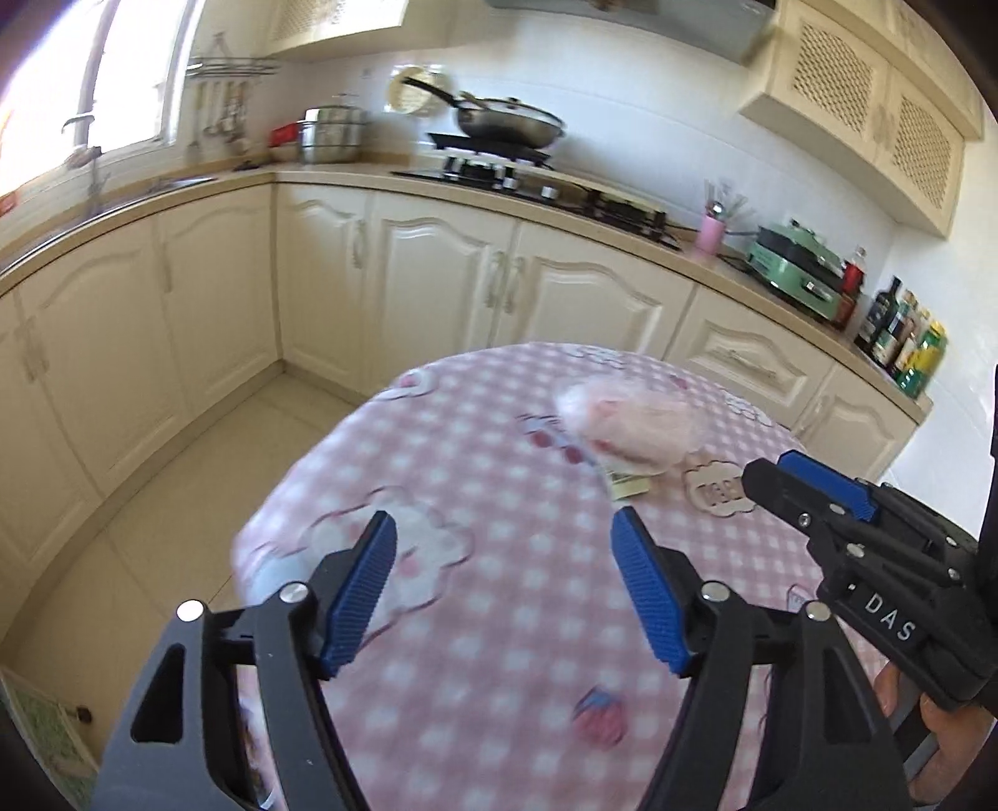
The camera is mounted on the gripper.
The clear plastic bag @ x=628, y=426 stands 5.0 cm high.
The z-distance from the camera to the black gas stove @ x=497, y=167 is 91.3 cm.
